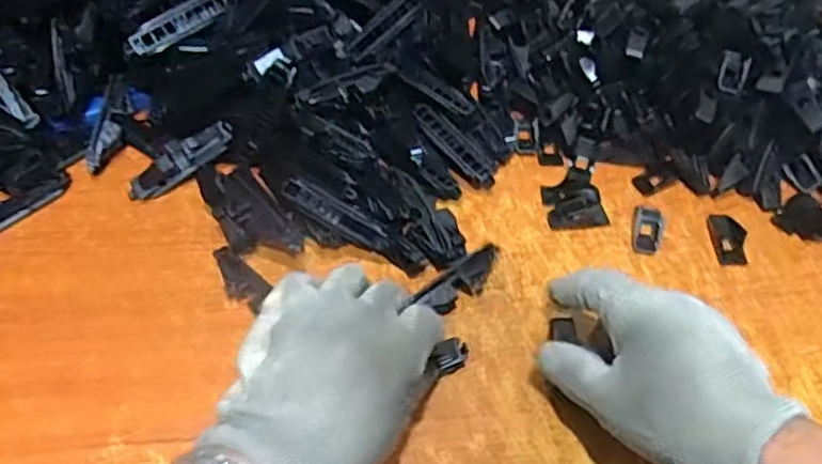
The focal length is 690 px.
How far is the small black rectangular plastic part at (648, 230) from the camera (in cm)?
47.0
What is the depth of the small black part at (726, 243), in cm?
47.1
